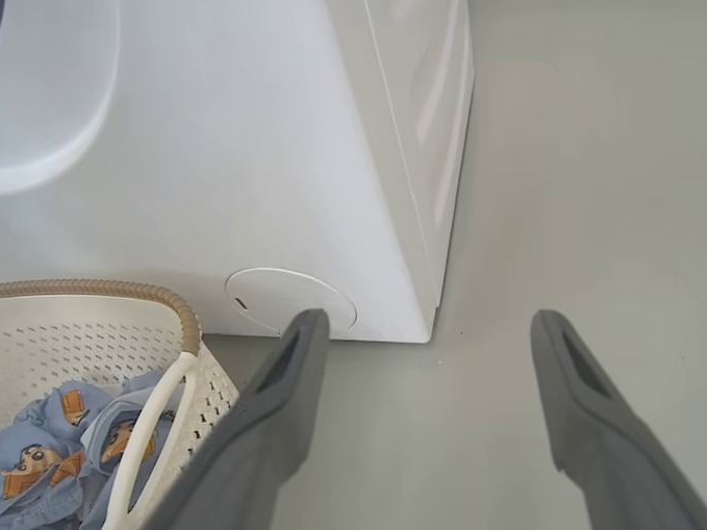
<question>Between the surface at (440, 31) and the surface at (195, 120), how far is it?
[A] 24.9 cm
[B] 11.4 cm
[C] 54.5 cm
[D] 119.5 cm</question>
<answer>[A] 24.9 cm</answer>
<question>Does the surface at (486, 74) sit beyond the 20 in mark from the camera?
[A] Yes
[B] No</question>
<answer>[A] Yes</answer>
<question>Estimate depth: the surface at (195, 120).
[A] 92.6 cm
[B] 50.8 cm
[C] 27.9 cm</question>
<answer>[C] 27.9 cm</answer>
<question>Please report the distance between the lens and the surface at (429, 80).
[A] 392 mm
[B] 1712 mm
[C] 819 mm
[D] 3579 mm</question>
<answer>[A] 392 mm</answer>
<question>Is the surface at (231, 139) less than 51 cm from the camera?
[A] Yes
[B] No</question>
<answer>[A] Yes</answer>
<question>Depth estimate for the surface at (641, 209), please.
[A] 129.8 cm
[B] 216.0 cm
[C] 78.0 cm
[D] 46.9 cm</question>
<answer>[D] 46.9 cm</answer>
